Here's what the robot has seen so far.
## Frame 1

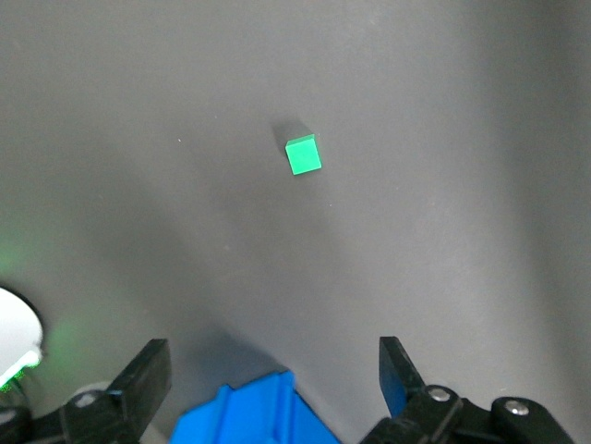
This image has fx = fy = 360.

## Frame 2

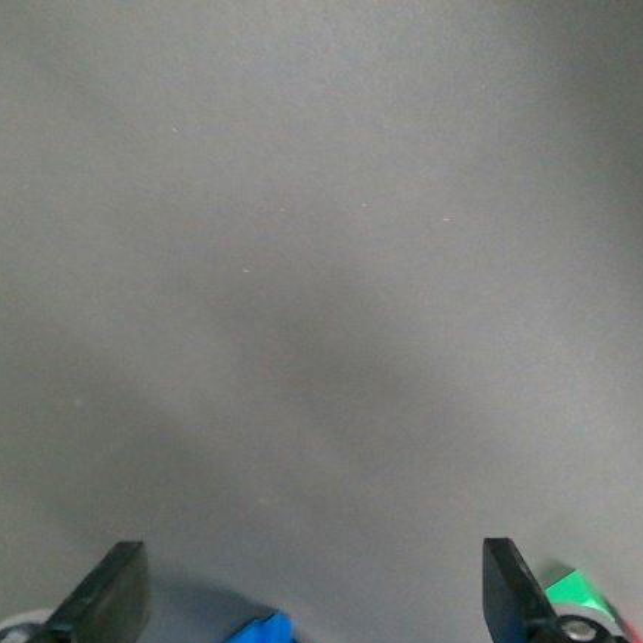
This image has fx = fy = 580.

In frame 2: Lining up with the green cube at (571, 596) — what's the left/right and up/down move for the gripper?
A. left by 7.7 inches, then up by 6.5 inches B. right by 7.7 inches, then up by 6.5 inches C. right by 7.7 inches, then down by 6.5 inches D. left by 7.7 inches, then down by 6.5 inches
C
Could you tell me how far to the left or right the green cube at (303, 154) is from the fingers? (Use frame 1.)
Right by 0.6 inches.
